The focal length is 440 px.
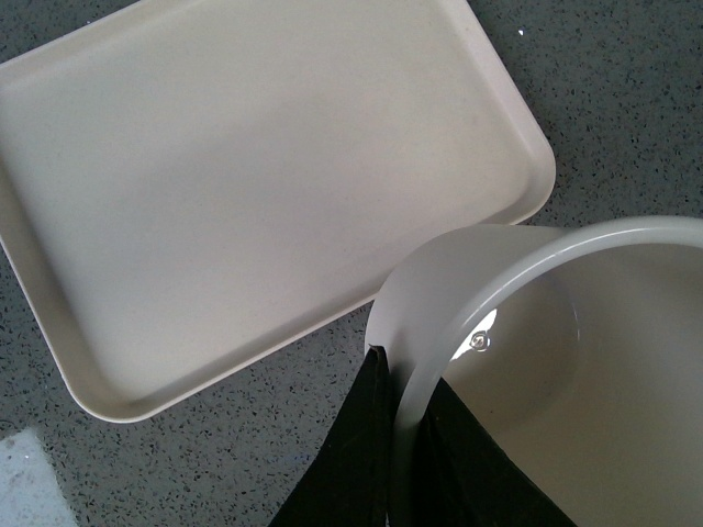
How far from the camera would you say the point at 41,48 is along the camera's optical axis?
25.7cm

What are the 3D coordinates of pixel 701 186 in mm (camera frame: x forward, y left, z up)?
(260, -210, 50)

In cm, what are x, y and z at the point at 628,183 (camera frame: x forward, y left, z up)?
(25.9, -16.6, 5.2)

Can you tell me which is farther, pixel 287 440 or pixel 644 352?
pixel 287 440

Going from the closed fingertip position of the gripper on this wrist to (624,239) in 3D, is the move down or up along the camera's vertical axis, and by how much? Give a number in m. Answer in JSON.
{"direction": "up", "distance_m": 0.026}

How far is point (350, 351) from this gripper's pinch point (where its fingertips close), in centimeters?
14.5

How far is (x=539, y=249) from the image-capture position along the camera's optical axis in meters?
0.070

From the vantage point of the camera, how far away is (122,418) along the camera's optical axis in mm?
224

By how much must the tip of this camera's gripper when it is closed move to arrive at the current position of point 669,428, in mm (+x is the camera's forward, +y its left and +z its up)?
(21, -81, -23)

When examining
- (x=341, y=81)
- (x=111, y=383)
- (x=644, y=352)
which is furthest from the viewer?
(x=341, y=81)

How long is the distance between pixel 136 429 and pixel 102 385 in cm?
3.0

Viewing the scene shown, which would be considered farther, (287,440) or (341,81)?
(341,81)

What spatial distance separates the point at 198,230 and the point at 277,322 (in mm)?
70

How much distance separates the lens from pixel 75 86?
25.9 centimetres

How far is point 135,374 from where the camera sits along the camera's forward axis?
0.239 meters

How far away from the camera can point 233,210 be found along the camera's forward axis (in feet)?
0.828

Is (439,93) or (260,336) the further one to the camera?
(439,93)

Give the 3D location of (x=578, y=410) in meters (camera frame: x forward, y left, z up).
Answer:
(0.150, -0.079, -0.048)

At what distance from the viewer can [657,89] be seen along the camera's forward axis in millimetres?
268

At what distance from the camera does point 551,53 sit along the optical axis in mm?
271

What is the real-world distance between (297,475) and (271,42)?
0.832ft

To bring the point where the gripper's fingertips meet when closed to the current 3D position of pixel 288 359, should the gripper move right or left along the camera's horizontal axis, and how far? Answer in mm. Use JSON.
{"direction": "left", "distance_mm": 43}

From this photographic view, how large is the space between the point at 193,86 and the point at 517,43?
7.92 inches

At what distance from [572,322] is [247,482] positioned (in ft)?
0.601

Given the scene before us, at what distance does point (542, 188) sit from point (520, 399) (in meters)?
0.138

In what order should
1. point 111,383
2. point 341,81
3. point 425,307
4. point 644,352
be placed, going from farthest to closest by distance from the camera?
point 341,81 > point 111,383 > point 644,352 > point 425,307

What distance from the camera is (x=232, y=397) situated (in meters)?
0.240
